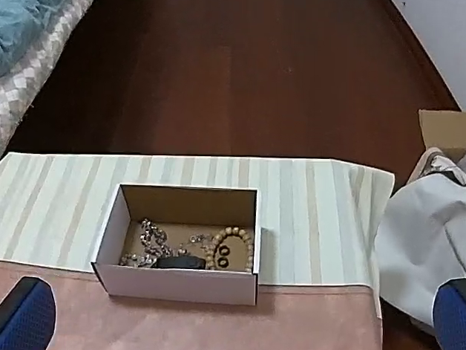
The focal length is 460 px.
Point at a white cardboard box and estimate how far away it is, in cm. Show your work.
Location: (182, 207)
Edge pixels: (173, 301), (179, 186)
Span in the image = sqrt((179 - 173)^2 + (301 - 186)^2) = 115 px
True span: about 14.1 cm
Depth = focal length * true span / span in the image = 460 * 14.1 / 115 = 56.4 cm
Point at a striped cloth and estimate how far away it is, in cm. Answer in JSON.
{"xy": [38, 210], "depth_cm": 61.6}
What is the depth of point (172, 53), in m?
1.781
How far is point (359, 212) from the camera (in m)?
0.658
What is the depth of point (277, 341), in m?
0.477
